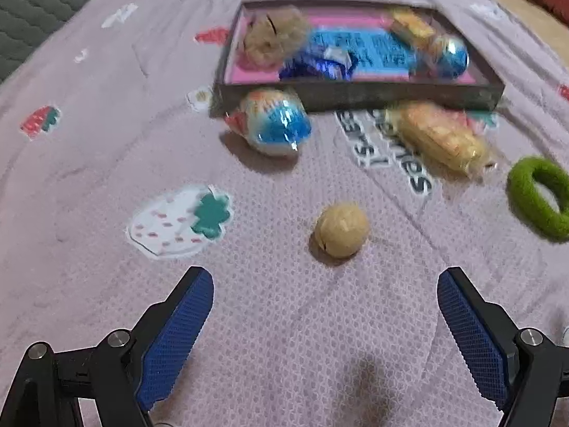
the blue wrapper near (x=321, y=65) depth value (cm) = 30.9
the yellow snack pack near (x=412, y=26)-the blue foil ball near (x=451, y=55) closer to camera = blue foil ball
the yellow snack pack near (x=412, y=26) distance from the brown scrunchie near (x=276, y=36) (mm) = 189
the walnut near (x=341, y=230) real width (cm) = 3.2
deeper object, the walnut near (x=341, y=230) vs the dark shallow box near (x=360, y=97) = dark shallow box
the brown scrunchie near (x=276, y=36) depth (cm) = 33.5
